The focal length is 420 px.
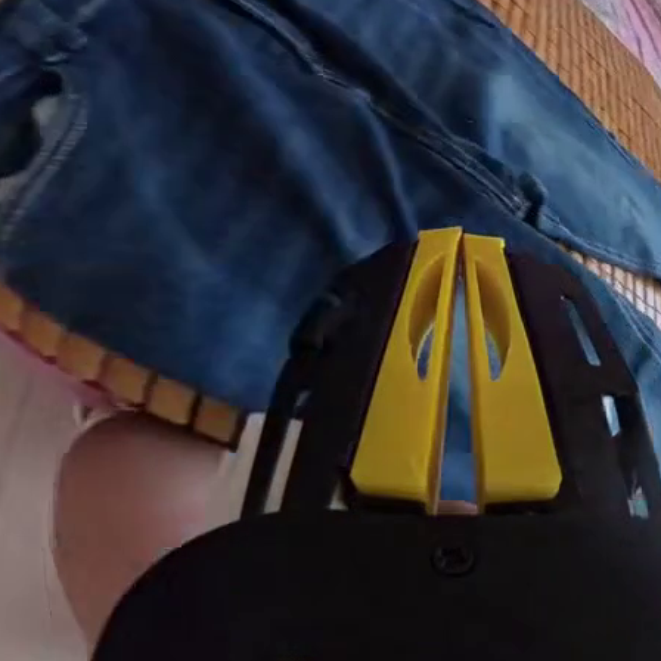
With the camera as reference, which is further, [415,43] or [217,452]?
[415,43]

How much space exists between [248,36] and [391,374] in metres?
0.238

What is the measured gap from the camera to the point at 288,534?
6.0 cm

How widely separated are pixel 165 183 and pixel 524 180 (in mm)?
243

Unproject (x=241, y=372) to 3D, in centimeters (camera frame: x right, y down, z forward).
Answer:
(-4.2, 2.0, 20.1)

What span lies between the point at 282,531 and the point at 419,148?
237mm

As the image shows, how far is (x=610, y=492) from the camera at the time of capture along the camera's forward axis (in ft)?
0.181

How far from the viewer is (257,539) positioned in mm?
60

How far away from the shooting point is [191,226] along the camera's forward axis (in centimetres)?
20.0

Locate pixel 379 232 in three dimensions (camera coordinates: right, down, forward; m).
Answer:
(0.027, -0.054, 0.229)

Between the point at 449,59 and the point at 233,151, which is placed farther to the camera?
the point at 449,59

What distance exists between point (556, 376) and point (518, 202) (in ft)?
0.779

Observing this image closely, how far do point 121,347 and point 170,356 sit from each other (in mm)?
23

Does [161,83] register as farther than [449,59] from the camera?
No

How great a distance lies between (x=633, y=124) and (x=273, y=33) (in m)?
0.523

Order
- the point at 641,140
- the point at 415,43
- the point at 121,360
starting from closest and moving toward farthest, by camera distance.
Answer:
the point at 121,360, the point at 415,43, the point at 641,140

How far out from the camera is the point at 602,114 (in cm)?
39.2

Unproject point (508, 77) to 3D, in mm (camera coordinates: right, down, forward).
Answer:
(152, -228, 303)

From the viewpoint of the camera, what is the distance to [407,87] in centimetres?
23.9

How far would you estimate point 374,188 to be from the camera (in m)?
0.229

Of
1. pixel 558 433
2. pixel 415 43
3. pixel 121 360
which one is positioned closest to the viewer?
pixel 558 433

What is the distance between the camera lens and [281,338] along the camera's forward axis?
8.18 inches

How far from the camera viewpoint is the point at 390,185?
0.750ft
